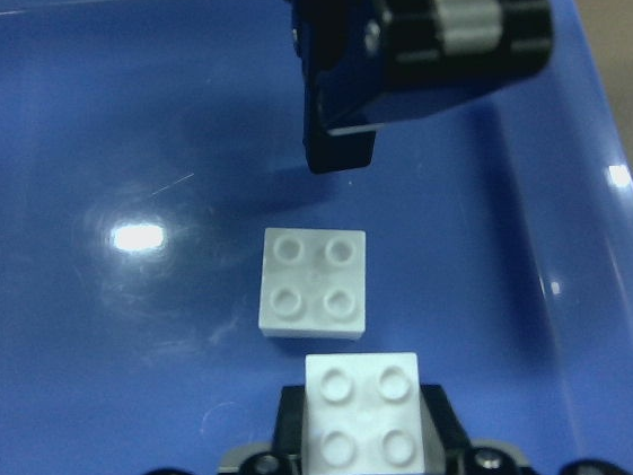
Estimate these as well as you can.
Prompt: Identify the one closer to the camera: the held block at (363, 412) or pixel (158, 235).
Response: The held block at (363, 412) sits closer.

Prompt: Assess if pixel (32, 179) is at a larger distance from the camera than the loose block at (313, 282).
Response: yes

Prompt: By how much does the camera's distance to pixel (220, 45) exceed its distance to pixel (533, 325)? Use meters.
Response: 0.037 metres behind.

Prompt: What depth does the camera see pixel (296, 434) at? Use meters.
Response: Approximately 0.129 metres.

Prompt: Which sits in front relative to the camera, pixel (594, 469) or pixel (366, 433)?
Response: Pixel (594, 469), I think.

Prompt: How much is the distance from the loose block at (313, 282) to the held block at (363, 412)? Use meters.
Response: They're about 0.042 metres apart.

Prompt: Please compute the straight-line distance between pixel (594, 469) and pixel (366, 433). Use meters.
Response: 0.056 metres

